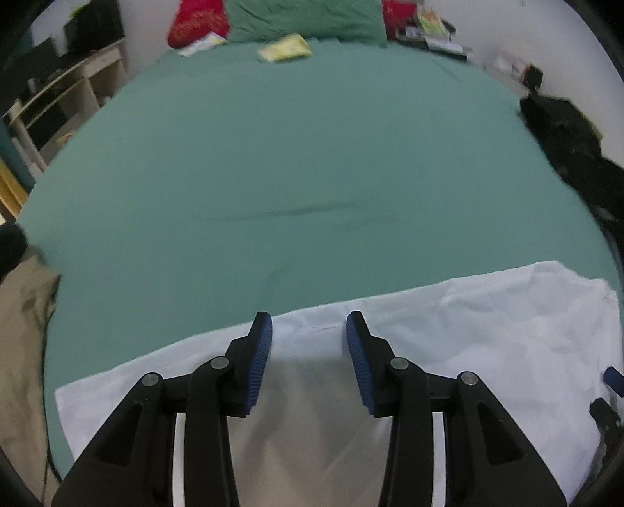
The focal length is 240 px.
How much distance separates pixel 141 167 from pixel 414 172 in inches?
11.95

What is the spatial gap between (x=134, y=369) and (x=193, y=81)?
0.543 m

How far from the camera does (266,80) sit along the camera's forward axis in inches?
13.22

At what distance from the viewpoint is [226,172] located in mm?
207

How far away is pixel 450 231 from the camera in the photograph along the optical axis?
0.571 ft

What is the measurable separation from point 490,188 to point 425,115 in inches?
5.97

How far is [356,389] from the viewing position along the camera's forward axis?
0.359 ft

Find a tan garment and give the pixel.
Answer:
[19,351]

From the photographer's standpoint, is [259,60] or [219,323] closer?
[219,323]

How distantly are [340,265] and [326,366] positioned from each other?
2.70 inches

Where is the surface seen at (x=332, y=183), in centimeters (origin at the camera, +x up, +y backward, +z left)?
(6.0, -19.7, -2.0)

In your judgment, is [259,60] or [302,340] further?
[259,60]

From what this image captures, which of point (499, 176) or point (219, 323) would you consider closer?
point (219, 323)

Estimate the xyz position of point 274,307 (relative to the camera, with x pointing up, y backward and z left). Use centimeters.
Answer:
(-3.2, -14.5, 2.1)

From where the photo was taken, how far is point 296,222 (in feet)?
0.581

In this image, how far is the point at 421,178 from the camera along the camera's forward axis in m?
0.205

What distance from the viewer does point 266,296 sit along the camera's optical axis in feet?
0.487

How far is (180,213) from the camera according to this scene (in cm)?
18.3
